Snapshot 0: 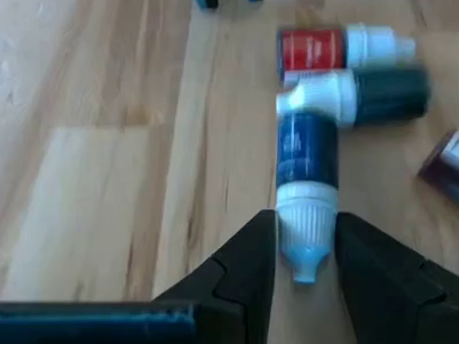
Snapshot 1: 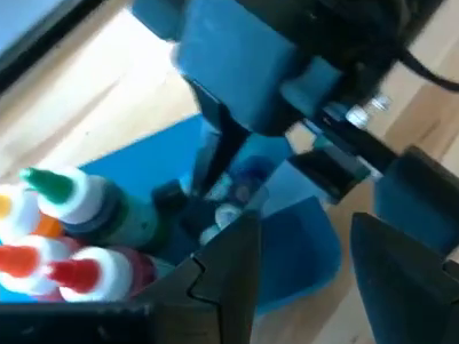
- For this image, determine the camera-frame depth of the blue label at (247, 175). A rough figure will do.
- About 10 inches from the camera.
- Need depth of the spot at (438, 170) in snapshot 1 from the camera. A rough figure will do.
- Somewhere near 6 inches.
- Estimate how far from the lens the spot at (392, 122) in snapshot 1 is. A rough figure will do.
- Roughly 11 inches.
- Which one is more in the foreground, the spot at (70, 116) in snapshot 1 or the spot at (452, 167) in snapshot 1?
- It's the spot at (452, 167) in snapshot 1.
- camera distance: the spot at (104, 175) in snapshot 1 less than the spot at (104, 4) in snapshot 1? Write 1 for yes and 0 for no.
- 1
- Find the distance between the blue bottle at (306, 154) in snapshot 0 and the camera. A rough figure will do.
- Its depth is about 4 inches.
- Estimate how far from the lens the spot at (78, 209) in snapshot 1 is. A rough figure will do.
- It's about 8 inches away.
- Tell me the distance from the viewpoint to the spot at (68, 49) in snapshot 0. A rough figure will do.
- Approximately 7 inches.
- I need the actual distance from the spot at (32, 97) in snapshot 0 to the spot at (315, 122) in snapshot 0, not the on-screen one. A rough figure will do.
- ~4 inches
